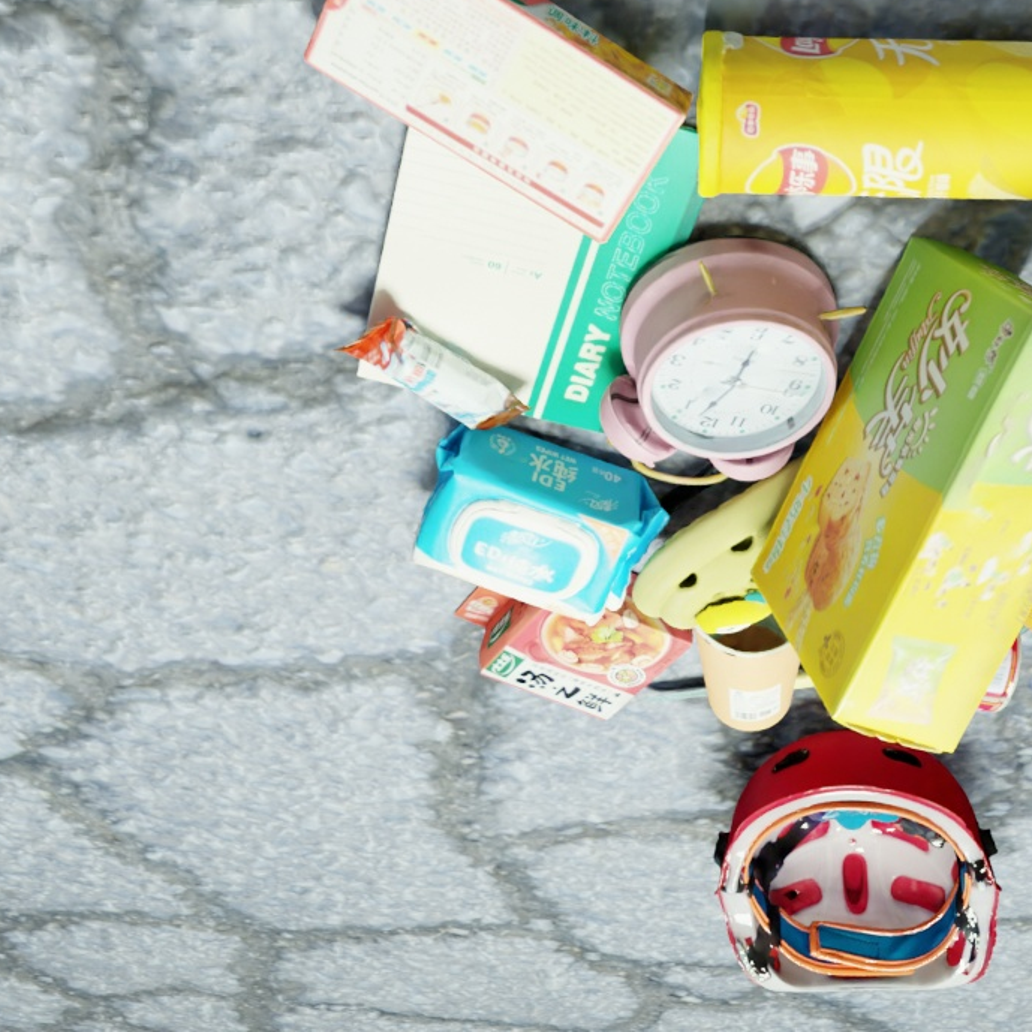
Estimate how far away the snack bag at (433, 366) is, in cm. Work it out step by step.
Endpoints: (368, 330), (515, 417)
Real size ≈ 9.3 cm
Size in pixels = √((515 - 368)² + (417 - 330)²) = 171 px
Focal length ≈ 1370 px
Depth = focal length × real size / size in pixels = 1370 × 9.3 / 171 = 74.5 cm
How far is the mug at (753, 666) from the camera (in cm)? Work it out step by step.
Endpoints: (746, 601), (746, 732)
Real size ≈ 8.8 cm
Size in pixels = 732 - 601 = 131 px
Depth = focal length × real size / size in pixels = 1370 × 8.8 / 131 = 92.0 cm
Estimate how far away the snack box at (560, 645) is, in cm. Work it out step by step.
Endpoints: (464, 600), (663, 672)
Real size ≈ 14.3 cm
Size in pixels = √((663 - 464)² + (672 - 600)²) = 212 px
Depth = focal length × real size / size in pixels = 1370 × 14.3 / 212 = 92.4 cm
